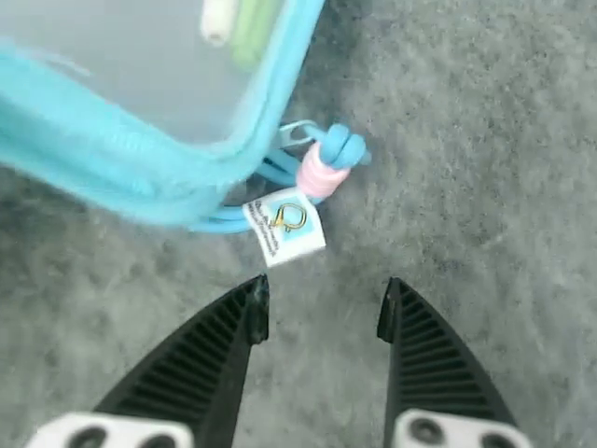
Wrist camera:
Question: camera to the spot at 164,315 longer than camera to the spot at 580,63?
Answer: No.

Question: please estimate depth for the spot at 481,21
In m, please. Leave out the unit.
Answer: 0.201

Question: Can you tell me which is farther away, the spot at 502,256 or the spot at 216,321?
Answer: spot at 502,256

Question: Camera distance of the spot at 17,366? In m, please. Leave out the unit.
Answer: 0.168

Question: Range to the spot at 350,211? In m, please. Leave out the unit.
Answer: 0.190

